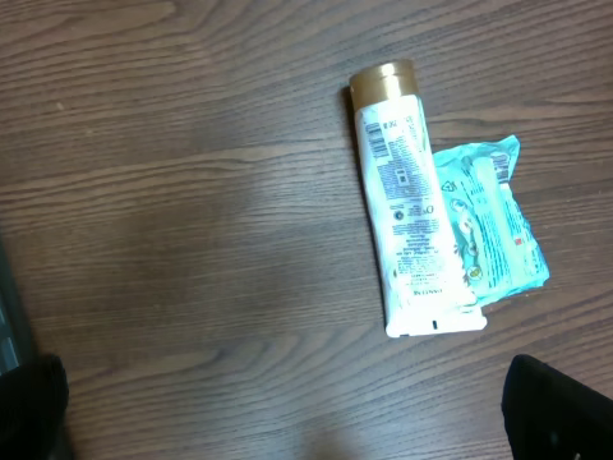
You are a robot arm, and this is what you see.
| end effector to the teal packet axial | 21.0cm |
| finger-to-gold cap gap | 25.4cm |
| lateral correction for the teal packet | right: 17.1cm |
